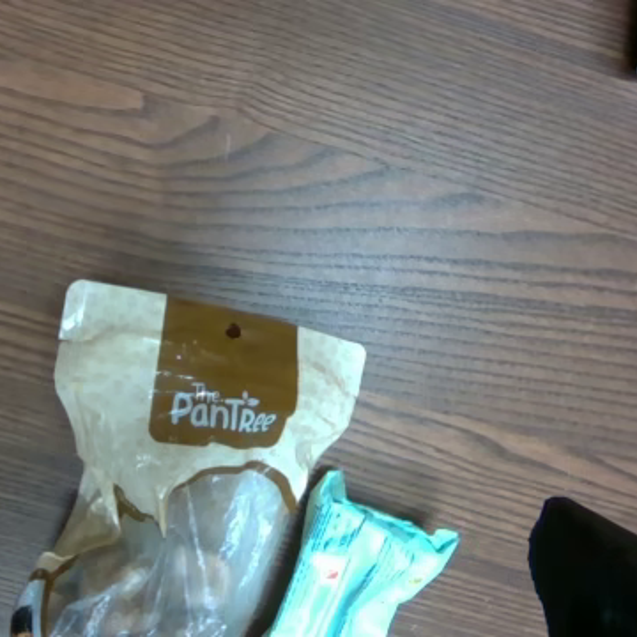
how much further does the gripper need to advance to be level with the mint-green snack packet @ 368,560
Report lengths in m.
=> 0.125 m.
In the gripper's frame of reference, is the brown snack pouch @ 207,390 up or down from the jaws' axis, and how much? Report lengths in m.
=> 0.067 m down.
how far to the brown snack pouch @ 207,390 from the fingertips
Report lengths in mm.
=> approx 160 mm
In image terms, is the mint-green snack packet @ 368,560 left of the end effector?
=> Nope
